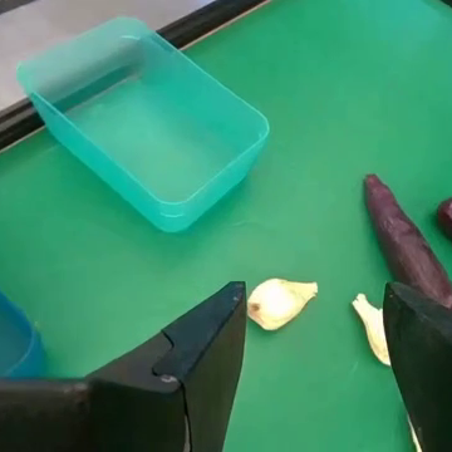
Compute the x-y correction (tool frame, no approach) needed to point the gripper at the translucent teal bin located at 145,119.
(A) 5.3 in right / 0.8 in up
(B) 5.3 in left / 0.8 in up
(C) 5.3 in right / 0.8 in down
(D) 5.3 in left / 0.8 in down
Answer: (B)
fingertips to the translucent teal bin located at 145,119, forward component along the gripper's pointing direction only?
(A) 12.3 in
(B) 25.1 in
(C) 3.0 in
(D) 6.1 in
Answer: (A)
